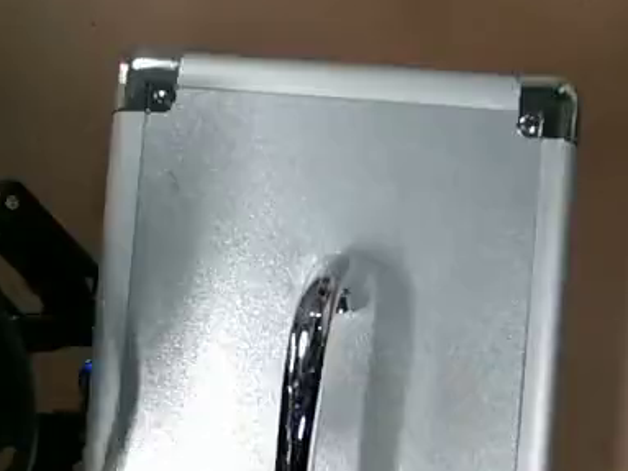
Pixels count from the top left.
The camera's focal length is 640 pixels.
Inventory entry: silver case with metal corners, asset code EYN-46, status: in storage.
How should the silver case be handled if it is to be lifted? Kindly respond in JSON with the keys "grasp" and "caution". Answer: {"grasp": "Close the gripper firmly around the bar of the handle.", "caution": "The polished metal may be slippery, so confirm a secure hold before lifting."}
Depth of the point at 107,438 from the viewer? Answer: ~208 mm
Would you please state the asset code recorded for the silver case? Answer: The asset code recorded for the silver case is EYN-46.
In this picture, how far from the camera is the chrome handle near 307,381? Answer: ~164 mm
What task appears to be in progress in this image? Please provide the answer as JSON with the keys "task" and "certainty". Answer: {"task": "Possibly approaching the silver case to grasp its handle", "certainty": "low, as no contact with the handle is visible"}
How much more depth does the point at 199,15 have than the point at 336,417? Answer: ~177 mm
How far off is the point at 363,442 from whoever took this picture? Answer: ~207 mm
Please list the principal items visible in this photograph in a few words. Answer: Silver case, shiny curved handle, metal corner fittings, black mechanical parts, brown surface.
